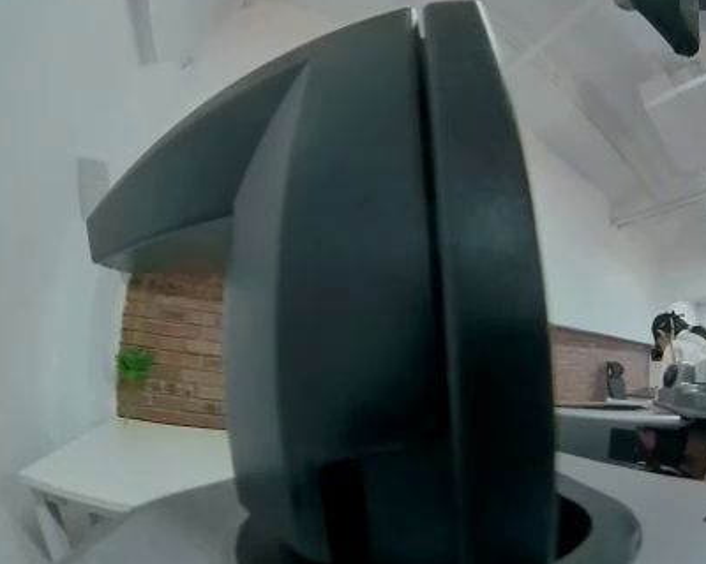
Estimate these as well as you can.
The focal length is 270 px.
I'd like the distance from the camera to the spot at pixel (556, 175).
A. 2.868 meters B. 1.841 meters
B. 1.841 meters
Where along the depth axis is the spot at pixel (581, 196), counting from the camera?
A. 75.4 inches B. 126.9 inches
A. 75.4 inches
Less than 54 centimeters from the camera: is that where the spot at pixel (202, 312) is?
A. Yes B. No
B. No
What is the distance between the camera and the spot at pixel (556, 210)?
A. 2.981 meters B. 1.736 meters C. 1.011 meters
B. 1.736 meters
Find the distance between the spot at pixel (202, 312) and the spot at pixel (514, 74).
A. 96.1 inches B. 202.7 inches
A. 96.1 inches
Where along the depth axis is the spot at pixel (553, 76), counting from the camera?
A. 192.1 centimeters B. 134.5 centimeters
B. 134.5 centimeters
